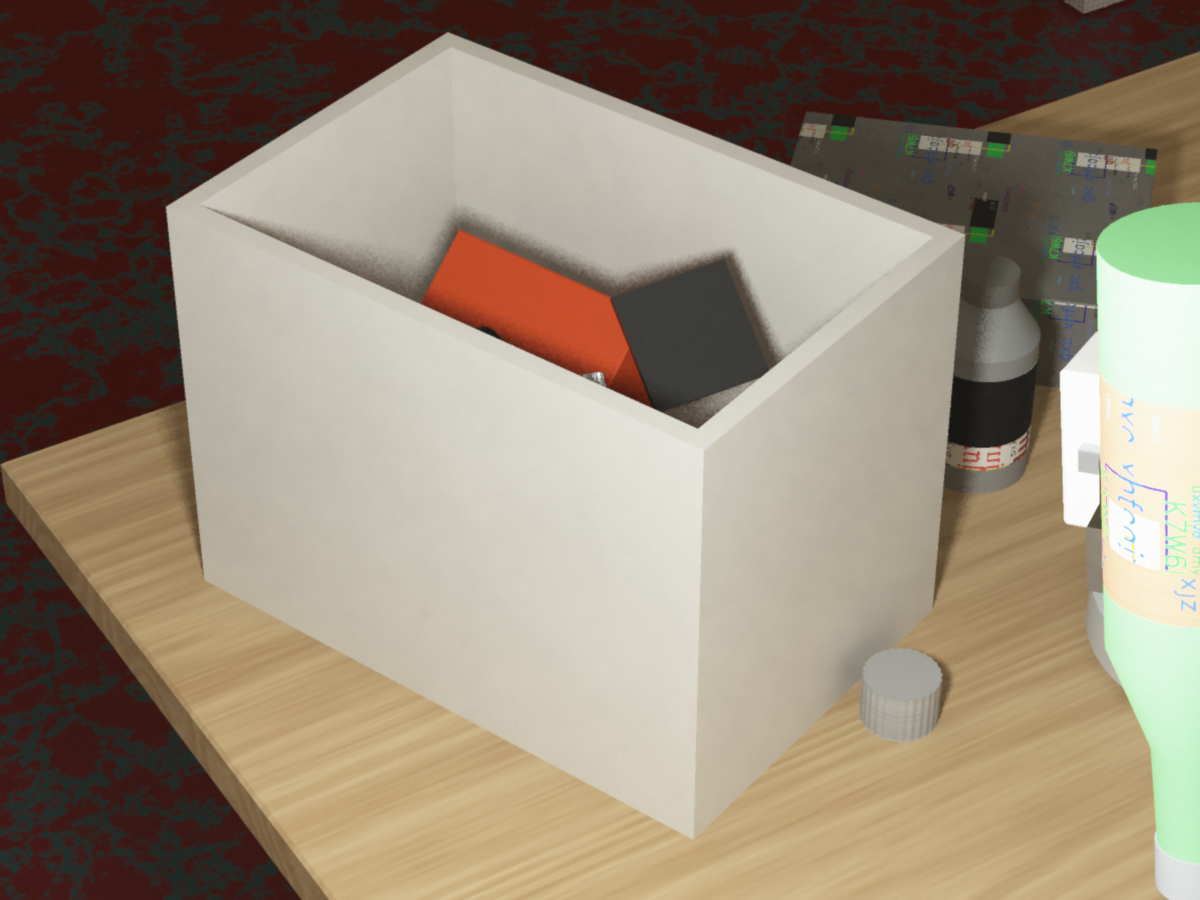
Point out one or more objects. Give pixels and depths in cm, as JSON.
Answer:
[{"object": "tile", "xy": [689, 336], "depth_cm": 136.6}, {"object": "cap", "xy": [900, 694], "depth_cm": 139.9}]

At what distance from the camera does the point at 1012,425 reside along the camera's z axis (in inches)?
60.58

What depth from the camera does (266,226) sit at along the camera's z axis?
1.420m

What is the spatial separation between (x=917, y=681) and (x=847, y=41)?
2320mm

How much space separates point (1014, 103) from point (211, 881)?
4.908 ft

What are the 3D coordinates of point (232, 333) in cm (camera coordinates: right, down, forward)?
(-16.8, -5.3, 138.7)

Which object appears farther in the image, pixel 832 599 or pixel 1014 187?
pixel 1014 187

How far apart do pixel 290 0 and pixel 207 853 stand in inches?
57.97

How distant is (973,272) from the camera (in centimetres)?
150.8

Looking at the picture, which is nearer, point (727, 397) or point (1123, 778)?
point (1123, 778)

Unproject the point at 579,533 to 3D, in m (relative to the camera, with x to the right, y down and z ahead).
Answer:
(-0.009, 0.036, 1.302)

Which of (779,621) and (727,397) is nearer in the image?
(779,621)

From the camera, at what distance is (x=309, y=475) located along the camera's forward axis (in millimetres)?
1405

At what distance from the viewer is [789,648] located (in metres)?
1.367

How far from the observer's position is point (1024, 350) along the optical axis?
59.64 inches

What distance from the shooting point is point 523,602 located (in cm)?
135.1

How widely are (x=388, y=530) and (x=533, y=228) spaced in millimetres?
204

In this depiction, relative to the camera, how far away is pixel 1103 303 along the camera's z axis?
2.951ft
